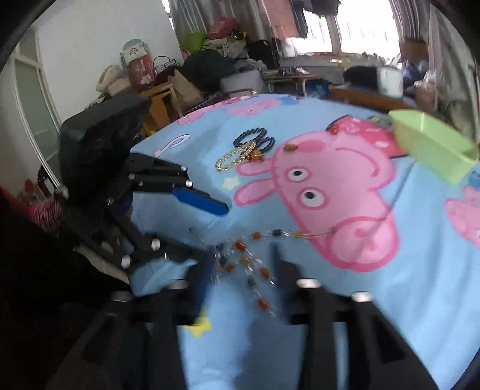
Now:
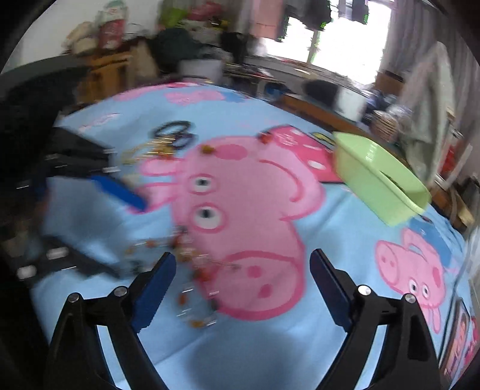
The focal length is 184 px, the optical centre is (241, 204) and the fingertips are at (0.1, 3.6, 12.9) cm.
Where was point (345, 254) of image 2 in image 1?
[423, 211]
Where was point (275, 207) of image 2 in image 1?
[361, 182]
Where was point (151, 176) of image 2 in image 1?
[250, 176]
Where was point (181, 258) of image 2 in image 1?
[299, 232]
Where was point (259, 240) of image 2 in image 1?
[357, 209]
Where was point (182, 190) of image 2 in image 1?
[282, 182]
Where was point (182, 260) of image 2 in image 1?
[300, 234]
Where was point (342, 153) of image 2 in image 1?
[400, 130]
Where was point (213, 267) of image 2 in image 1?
[327, 234]
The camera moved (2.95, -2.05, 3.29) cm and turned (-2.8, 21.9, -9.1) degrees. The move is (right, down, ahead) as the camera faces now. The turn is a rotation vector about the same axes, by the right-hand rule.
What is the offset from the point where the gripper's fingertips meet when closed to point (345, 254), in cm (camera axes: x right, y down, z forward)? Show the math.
Same point in image 1: (423, 211)
Lens distortion: too large to triangulate
Depth ~ 14.3 cm
Right of the camera ~ 9.4 cm
Down from the camera ~ 4.5 cm
Offset = (right, down, depth) - fingertips = (9.4, 4.5, 14.3) - (0.1, 3.6, 12.9) = (9.3, 0.9, 1.4) cm
Is that point where the fingertips would close? no
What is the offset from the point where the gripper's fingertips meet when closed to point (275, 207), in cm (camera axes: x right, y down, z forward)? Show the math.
Same point in image 1: (361, 182)
Lens distortion: noticeable, but triangulation still works here
Without the rotation = (361, 182) rotated by (2.8, -21.9, 9.1) degrees = (280, 188)
Parallax in y = 188 - 207 = -19 px
Pixels from centre = 188 - 204 = -16 px
Depth = (focal length * move down - pixels from centre * move ahead) / parallax = (184 * (-2.05) - (-16) * 3.29) / (-19) = (-377.2 - (-52.64)) / (-19) = -324.56 / (-19) = 17.1 cm
Right of the camera = (x - centre x) * depth / focal length = (275 - 241) * 17.1 / 184 = 3.2 cm
Down from the camera = (y - centre y) * depth / focal length = (207 - 204) * 17.1 / 184 = 0.3 cm
Offset = (right, down, depth) - fingertips = (3.2, 0.3, 17.1) - (0.1, 3.6, 12.9) = (3.1, -3.3, 4.2) cm
Is that point where the fingertips would close? no
